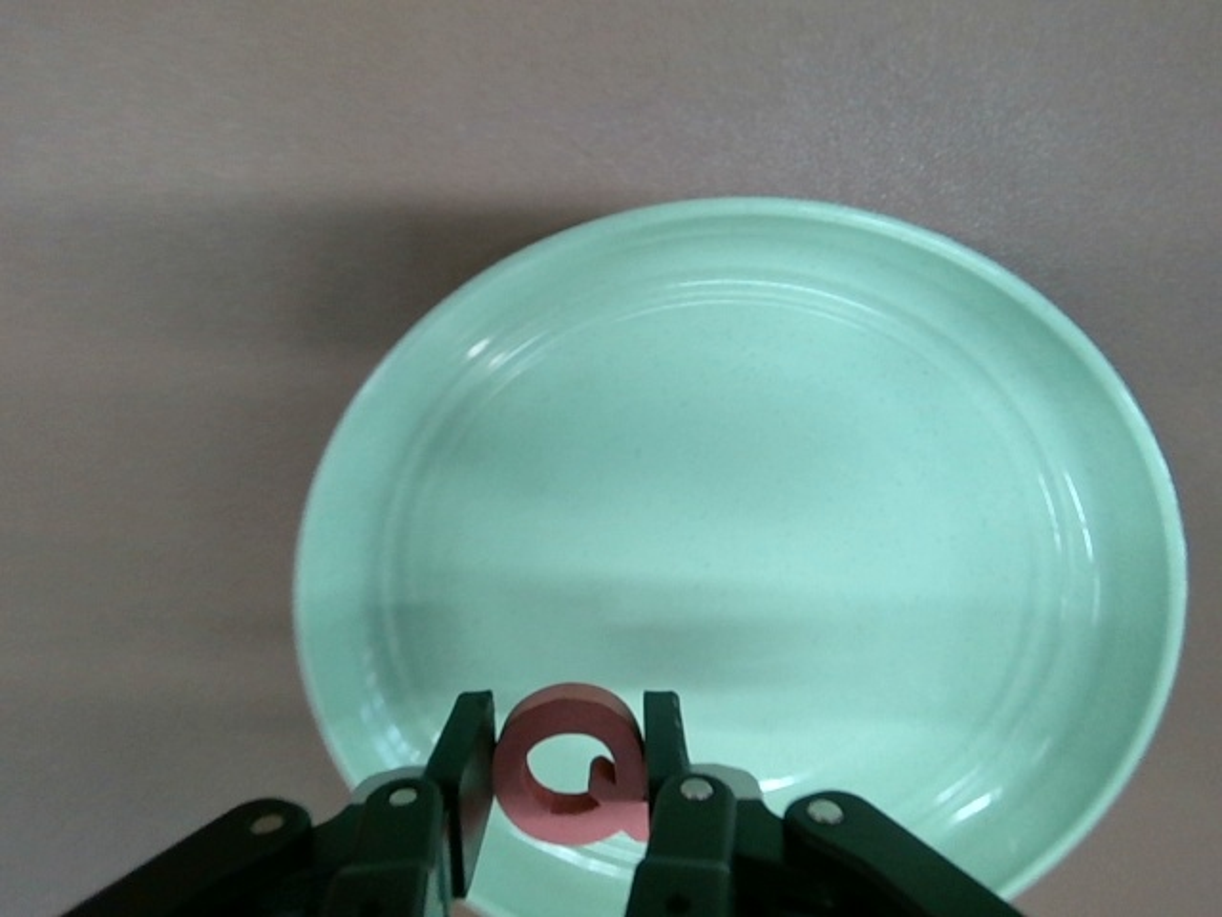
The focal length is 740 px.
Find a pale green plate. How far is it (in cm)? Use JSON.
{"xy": [764, 480], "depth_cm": 17.7}
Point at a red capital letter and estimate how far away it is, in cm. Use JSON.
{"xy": [568, 768], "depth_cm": 19.9}
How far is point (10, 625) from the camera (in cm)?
20.3
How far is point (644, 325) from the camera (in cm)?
16.5
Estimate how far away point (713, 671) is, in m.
0.192
